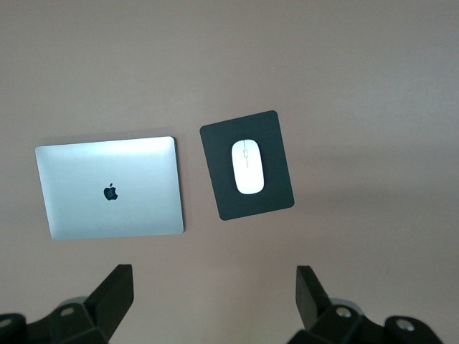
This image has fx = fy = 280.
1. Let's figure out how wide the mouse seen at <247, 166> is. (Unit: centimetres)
6.0 centimetres
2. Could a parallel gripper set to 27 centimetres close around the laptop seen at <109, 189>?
yes
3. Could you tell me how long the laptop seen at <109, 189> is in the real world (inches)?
12.1 inches
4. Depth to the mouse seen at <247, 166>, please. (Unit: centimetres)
56.3 centimetres
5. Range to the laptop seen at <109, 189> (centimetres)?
59.9 centimetres
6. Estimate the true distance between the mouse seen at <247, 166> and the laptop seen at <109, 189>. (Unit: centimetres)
30.3 centimetres
